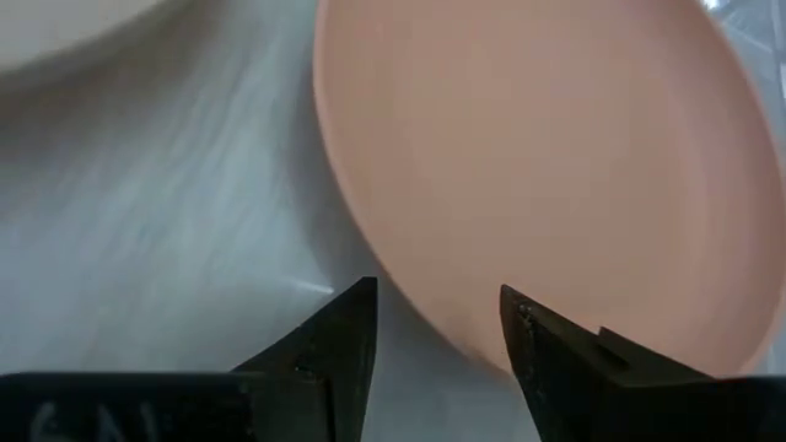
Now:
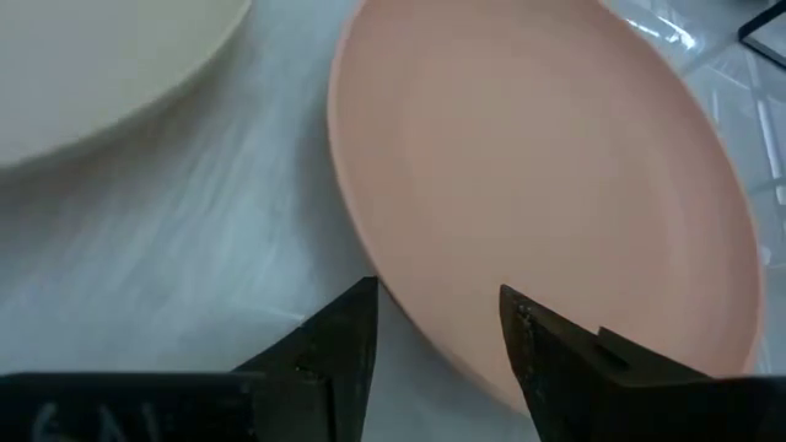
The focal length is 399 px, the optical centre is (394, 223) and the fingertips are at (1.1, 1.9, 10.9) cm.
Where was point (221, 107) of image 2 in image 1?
[218, 38]
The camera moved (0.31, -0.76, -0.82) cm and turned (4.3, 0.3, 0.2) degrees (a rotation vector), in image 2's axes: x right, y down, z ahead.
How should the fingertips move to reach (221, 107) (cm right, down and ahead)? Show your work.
Same point in image 1: (218, 38)
Lens distortion: small
Corrected for the turn = (218, 38) rotated by (-4.3, -0.3, -0.2) degrees = (220, 73)
Disparity in y = 73 - 107 = -34 px
Pixels from centre = 73 - 223 = -150 px
Depth = (focal length * move down - pixels from centre * move ahead) / disparity = (399 * (-0.76) - (-150) * (-0.82)) / (-34) = (-303.24 - 123) / (-34) = -426.24 / (-34) = 12.5 cm
Right of the camera = (x - centre x) * depth / focal length = (221 - 394) * 12.5 / 399 = -5.4 cm
Down from the camera = (y - centre y) * depth / focal length = (107 - 223) * 12.5 / 399 = -3.6 cm
From the fingertips = (right, down, depth) - fingertips = (-5.4, -3.6, 12.5) - (1.1, 1.9, 10.9) = (-6.5, -5.5, 1.6) cm
Would the fingertips close on that exact spot? no
